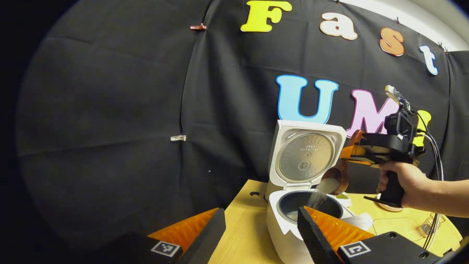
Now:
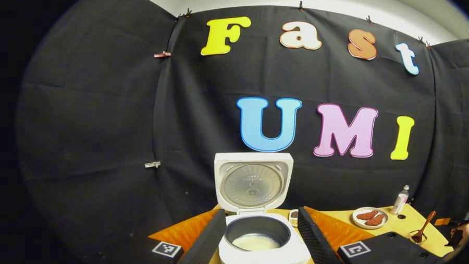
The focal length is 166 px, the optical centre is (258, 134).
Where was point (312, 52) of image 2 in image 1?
[348, 42]
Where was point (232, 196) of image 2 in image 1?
[284, 168]
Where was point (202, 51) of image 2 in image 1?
[242, 28]
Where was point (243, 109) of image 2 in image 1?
[282, 85]
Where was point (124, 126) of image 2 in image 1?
[153, 93]
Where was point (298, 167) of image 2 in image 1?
hidden
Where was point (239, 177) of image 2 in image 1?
[298, 146]
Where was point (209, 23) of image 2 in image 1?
[249, 3]
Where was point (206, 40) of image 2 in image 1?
[247, 18]
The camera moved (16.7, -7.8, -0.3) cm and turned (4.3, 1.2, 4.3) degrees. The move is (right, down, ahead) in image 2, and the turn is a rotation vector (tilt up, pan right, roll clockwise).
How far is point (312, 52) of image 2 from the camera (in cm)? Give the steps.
In image 1: (348, 42)
Lens distortion: too large to triangulate
Depth by eye ≈ 77.1 cm
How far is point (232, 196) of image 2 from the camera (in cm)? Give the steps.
In image 1: (284, 168)
Lens distortion: too large to triangulate
Depth by eye ≈ 50.5 cm
